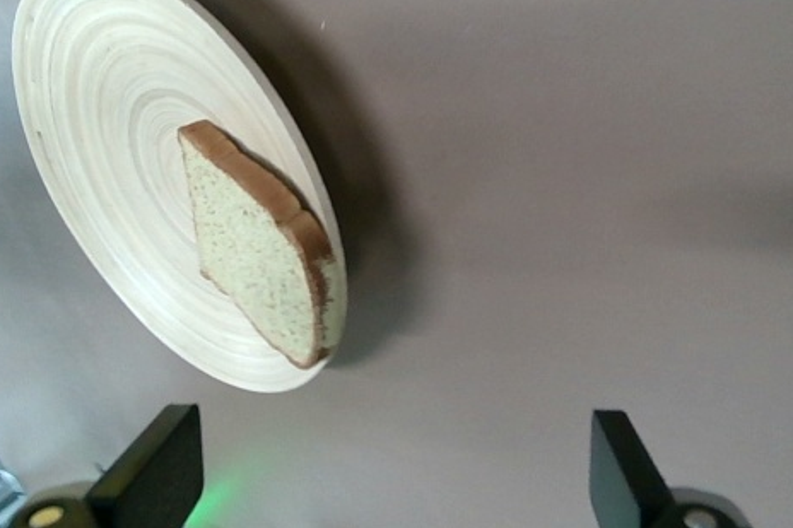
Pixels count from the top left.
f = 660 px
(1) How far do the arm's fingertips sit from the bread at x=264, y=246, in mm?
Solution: I estimate 209 mm.
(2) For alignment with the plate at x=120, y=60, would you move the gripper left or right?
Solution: For the plate at x=120, y=60, it's left.
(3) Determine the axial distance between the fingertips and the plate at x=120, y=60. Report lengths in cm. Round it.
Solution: Still 25 cm.
